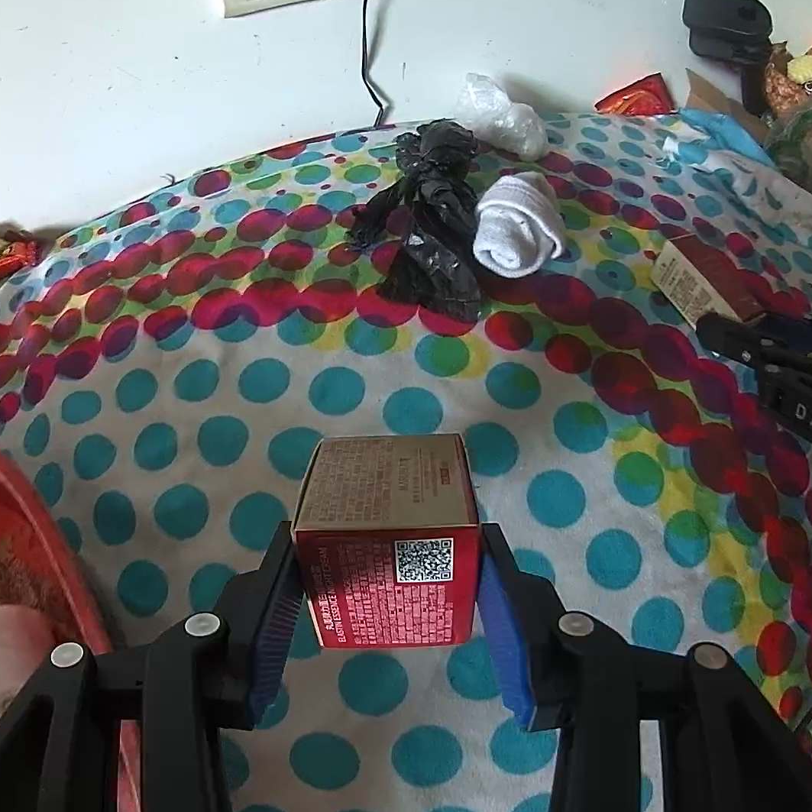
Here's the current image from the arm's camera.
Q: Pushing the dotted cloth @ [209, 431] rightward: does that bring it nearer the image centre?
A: Yes
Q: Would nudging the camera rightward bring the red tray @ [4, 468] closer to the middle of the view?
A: No
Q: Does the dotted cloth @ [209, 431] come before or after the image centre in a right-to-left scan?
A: After
